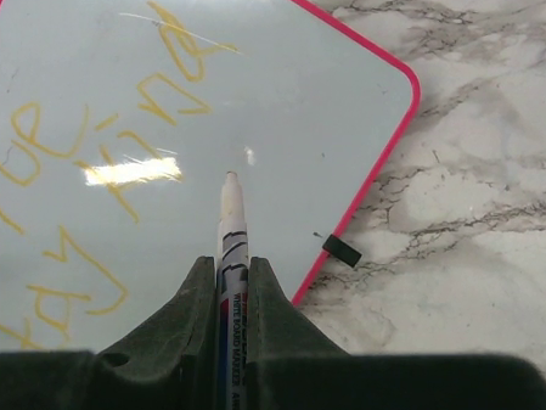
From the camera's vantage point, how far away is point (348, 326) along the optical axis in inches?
15.47

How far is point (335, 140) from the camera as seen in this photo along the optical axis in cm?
36.2

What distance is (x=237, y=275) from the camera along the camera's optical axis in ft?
0.408

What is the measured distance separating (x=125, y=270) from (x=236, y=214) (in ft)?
0.786

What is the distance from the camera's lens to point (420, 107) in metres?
0.390

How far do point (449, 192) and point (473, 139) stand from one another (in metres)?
0.045

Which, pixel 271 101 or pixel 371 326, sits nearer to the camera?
pixel 271 101

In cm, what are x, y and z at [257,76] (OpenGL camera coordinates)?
(-1.2, 9.4, -34.7)

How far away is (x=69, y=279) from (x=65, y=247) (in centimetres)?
2.5

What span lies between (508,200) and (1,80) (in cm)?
38.0

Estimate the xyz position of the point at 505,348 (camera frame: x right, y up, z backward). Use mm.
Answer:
(170, -105, -352)

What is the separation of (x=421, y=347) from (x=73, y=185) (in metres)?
0.291

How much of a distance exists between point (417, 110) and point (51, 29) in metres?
0.284

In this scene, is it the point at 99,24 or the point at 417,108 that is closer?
the point at 99,24

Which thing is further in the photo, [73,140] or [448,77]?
[448,77]

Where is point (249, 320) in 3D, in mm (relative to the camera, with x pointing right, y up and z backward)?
(-5, -23, -96)

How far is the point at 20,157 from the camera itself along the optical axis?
1.118ft

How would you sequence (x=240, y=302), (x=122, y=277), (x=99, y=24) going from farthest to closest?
(x=122, y=277) → (x=99, y=24) → (x=240, y=302)

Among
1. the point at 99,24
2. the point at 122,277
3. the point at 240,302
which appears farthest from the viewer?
the point at 122,277

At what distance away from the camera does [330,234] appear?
37.5 centimetres

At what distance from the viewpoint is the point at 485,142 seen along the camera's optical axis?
37.0 centimetres

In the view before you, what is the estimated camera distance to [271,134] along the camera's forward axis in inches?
14.00

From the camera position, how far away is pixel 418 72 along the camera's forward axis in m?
0.394
